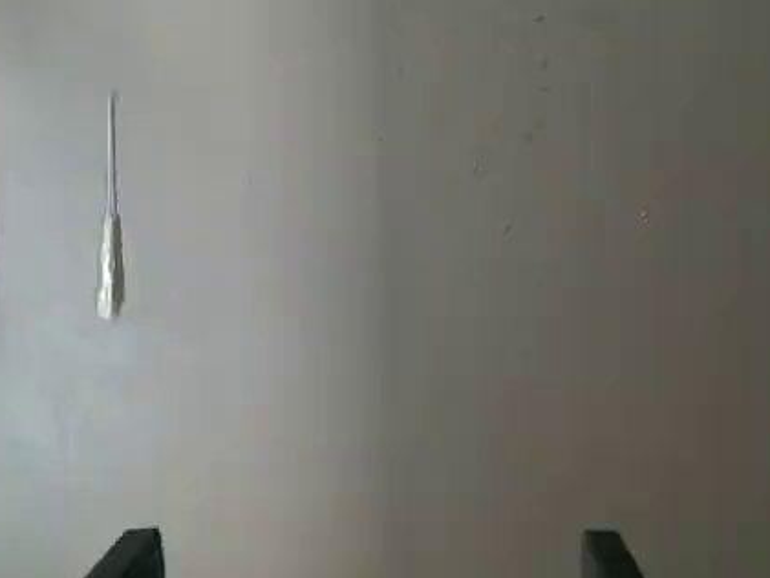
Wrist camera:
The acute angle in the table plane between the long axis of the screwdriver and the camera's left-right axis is 87 deg.
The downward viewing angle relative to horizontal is 79 deg.
